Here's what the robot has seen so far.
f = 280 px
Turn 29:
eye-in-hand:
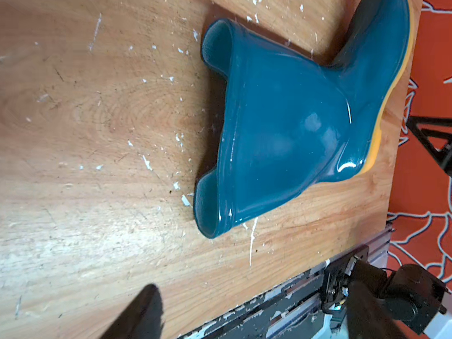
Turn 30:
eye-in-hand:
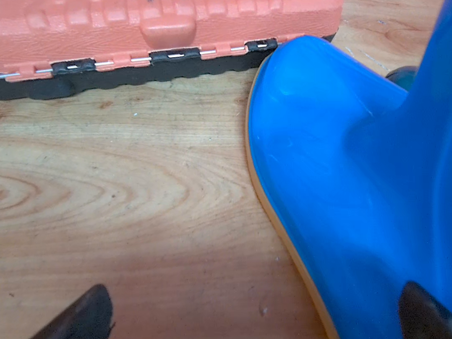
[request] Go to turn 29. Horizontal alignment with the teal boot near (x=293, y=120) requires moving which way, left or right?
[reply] right
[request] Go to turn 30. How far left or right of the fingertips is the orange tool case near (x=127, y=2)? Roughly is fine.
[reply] left 0.08 metres
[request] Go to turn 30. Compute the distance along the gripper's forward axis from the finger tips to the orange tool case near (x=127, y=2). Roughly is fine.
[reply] 0.14 metres
